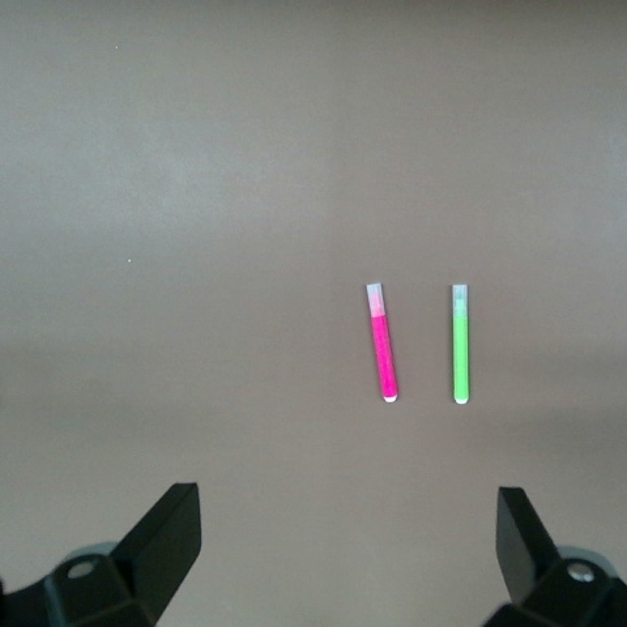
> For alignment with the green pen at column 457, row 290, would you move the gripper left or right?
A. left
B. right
B.
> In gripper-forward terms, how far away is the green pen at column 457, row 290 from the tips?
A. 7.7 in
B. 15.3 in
B.
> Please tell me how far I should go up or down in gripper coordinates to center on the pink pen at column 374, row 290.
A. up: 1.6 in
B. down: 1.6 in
A.
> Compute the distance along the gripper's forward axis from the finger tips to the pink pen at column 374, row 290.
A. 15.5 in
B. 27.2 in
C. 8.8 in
A.
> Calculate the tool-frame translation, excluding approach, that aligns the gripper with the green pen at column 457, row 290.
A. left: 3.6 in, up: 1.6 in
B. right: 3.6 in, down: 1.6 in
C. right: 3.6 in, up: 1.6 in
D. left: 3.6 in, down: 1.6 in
C.
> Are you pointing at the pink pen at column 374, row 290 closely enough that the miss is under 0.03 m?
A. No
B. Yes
A.
